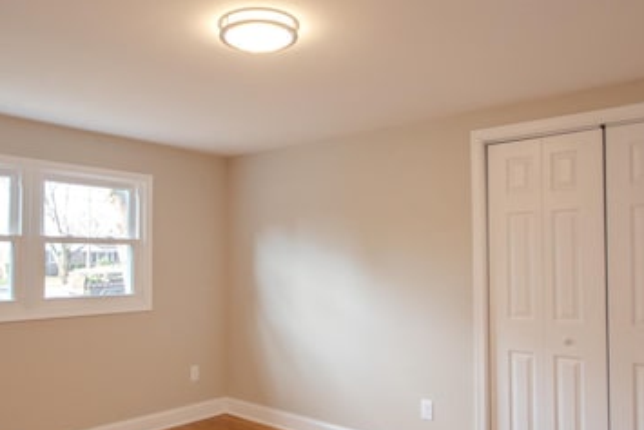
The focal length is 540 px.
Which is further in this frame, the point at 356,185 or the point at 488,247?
the point at 356,185

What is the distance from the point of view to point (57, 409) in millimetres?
3770

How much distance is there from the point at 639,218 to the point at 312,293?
7.76 ft

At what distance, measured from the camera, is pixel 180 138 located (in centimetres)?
438

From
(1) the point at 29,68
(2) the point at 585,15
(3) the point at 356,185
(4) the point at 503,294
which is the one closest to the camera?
(2) the point at 585,15

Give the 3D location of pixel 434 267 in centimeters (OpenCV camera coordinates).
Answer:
(76, 37, 377)

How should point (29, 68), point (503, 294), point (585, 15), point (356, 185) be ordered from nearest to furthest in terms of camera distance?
point (585, 15), point (29, 68), point (503, 294), point (356, 185)

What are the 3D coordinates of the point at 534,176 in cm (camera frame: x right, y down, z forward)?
(131, -23, 345)

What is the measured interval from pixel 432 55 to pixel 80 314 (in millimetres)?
3117

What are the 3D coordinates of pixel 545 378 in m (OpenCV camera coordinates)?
(1.34, 0.99, 3.33)

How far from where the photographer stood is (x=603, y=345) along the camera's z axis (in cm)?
315

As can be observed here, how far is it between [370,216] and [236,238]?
155cm

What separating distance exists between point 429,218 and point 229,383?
2.57m

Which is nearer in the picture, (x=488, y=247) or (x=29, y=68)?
(x=29, y=68)

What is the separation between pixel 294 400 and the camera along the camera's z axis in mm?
4512

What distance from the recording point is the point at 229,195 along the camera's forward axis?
519 cm

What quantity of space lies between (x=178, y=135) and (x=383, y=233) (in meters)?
1.79

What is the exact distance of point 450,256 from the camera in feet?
12.1

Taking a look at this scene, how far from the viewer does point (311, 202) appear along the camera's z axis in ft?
14.8

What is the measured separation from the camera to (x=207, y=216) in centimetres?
502

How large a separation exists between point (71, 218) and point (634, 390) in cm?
390

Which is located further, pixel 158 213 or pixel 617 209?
pixel 158 213

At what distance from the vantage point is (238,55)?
262 centimetres
